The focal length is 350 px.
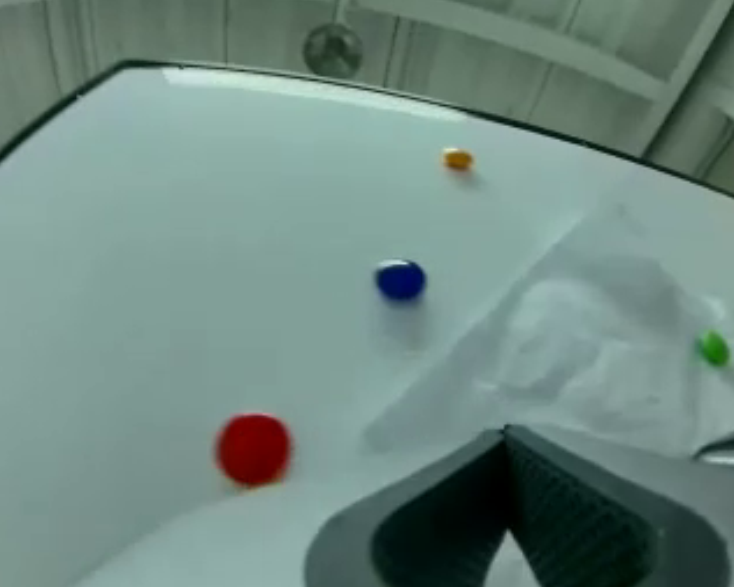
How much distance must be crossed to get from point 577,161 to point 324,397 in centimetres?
39.1

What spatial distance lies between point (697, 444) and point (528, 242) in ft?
0.618

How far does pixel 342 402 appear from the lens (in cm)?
16.8

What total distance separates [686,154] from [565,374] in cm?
190.4

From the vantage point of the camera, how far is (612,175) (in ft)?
1.137

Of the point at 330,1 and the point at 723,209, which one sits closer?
the point at 723,209

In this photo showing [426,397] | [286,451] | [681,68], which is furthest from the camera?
[681,68]

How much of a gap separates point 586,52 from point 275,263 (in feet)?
5.097

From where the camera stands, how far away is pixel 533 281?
22.0 centimetres

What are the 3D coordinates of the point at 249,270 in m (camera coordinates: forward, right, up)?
(0.214, -0.068, 0.013)

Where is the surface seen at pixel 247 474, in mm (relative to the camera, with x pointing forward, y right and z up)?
(141, -51, -71)

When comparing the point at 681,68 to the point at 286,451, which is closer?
the point at 286,451

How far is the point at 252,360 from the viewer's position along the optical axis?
18.0 centimetres

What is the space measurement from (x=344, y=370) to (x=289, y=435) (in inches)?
1.64

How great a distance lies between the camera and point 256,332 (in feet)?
0.622

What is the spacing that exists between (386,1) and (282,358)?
137.4cm

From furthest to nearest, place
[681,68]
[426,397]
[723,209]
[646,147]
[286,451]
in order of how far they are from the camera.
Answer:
[646,147] → [681,68] → [723,209] → [426,397] → [286,451]

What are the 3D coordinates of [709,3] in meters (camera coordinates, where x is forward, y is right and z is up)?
(0.720, 1.387, 1.322)

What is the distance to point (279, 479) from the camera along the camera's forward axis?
0.474ft

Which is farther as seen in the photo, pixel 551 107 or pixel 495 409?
pixel 551 107

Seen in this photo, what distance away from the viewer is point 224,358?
0.179m

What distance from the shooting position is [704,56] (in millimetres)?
913

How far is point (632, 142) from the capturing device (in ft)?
4.350
